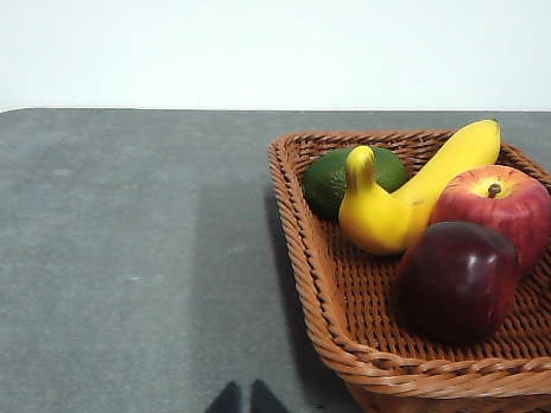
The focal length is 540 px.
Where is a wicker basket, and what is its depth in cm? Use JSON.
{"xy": [333, 326], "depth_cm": 23.1}
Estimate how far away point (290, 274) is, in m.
0.379
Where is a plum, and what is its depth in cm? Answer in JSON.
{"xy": [457, 280], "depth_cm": 27.8}
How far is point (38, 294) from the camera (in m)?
0.354
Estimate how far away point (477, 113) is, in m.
0.714
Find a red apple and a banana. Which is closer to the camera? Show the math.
Red apple: pixel (493, 209), depth ≈ 31.3 cm
Banana: pixel (410, 196), depth ≈ 36.0 cm
Depths: 31.3 < 36.0
Answer: red apple
